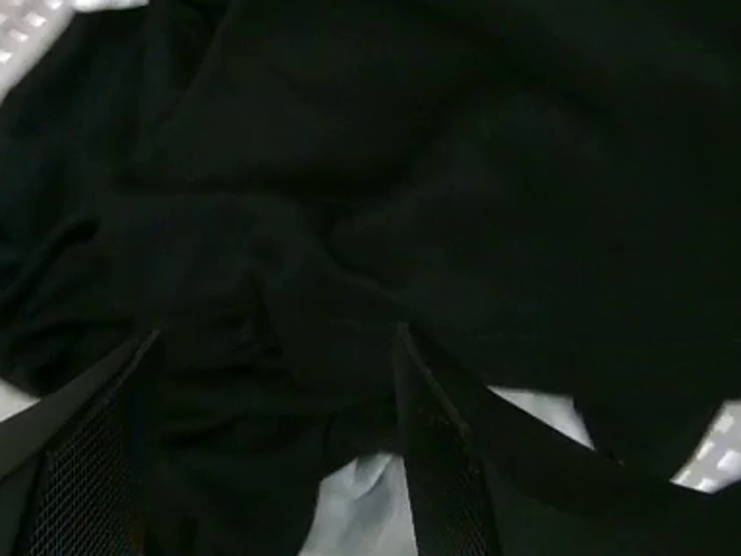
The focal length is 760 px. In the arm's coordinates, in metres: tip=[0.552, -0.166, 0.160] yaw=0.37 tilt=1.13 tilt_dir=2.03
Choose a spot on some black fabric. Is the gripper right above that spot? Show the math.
Black fabric: pixel (500, 62)
Spot straight below the gripper: (329, 370)
Gap right in the image ≈ 0.048 m
Gap up in the image ≈ 0.065 m
Image right, in the arm's axes = (cos(yaw), sin(yaw)) = (cos(0.37), sin(0.37)) = (0.932, 0.362)
Image up, in the arm's axes = (-sin(yaw), cos(yaw)) = (-0.362, 0.932)
Move = gap right × image right + gap up × image up = 0.048 × (0.932, 0.362) + 0.065 × (-0.362, 0.932) = (0.021, 0.078) m
New position = tip + move = (0.552, -0.166) + (0.021, 0.078) = (0.573, -0.088) m
Distance to move = √(0.021² + 0.078²) = 0.081 m
Lined up (within 0.02 m)? 0.081 ≥ 0.02, so no
